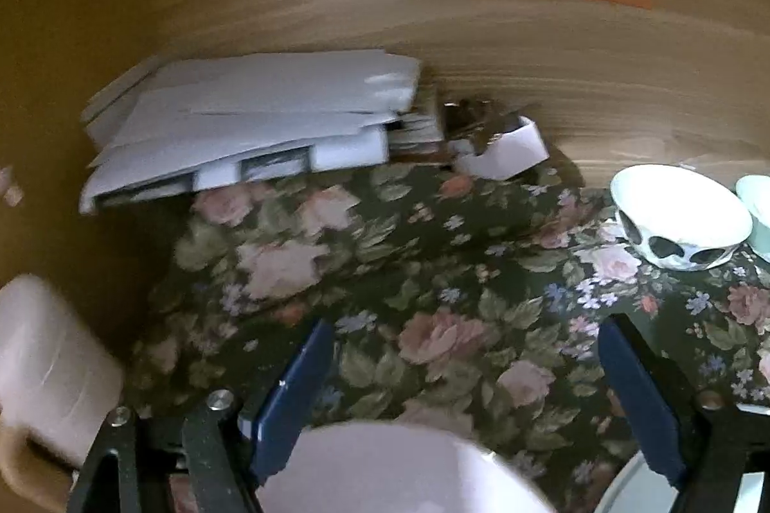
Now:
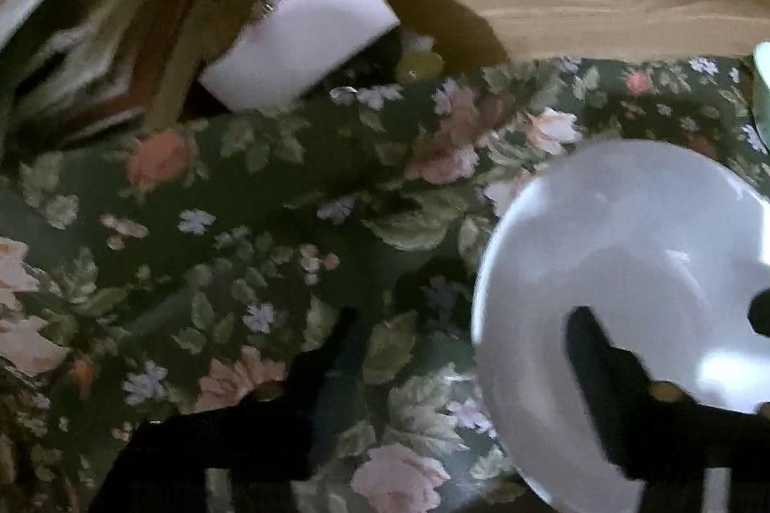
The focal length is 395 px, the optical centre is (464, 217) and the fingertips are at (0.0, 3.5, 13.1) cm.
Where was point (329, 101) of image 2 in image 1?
[520, 186]
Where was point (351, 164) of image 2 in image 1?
[520, 219]
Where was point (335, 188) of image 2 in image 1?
[509, 231]
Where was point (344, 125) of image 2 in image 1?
[524, 198]
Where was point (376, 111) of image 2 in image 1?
[535, 196]
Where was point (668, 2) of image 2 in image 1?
[685, 155]
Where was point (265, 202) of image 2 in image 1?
[484, 224]
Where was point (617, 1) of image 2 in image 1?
[653, 156]
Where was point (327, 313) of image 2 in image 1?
[492, 295]
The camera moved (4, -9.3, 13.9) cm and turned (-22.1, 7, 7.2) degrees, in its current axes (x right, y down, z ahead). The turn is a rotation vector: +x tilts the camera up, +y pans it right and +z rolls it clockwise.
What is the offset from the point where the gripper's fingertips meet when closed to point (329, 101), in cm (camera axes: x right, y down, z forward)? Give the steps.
Match in image 1: (520, 186)
Lens distortion: too large to triangulate
Depth by eye ≈ 11.4 cm
Right of the camera ≈ -4.2 cm
Down from the camera ≈ -3.6 cm
Offset = (right, down, depth) - fingertips = (-4.2, -3.6, 11.4) - (0.0, 3.5, 13.1) = (-4.2, -7.1, -1.7) cm
Between the fingers? no
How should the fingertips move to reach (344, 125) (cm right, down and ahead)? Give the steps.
Match in image 1: (524, 198)
Lens distortion: small
Without the rotation = (524, 198) rotated by (22.1, -7, -7.2) degrees = (465, 30)
Disparity in x = 465 - 344 = 121 px
Pixels from centre = 465 - 464 = 1 px
Depth = (focal length * move right - pixels from centre * move ahead) / disparity = (395 * 4 - 1 * 13.9) / 121 = (1580 - 13.9) / 121 = 1566.1 / 121 = 12.9 cm
Right of the camera ≈ -4.1 cm
Down from the camera ≈ -3.2 cm
Offset = (right, down, depth) - fingertips = (-4.1, -3.2, 12.9) - (0.0, 3.5, 13.1) = (-4.1, -6.7, -0.2) cm
Between the fingers? no
